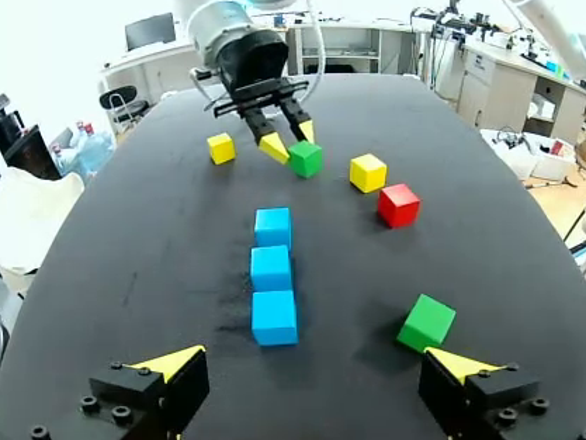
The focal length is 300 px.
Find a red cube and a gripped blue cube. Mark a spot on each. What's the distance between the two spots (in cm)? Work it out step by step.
Red cube: at (398, 203), depth: about 27.8 cm
Gripped blue cube: at (273, 307), depth: about 20.8 cm
Difference across the image: about 14.0 cm
Depth difference = 27.8 - 20.8 = 7.0 cm
Distance = sqrt(difference across the image^2 + depth difference^2) = sqrt(14.0^2 + 7.0^2) = 15.7 cm
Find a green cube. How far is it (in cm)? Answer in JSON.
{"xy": [429, 322], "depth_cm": 19.4}
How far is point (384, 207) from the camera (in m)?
0.298
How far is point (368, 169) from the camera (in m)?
0.316
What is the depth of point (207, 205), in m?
0.332
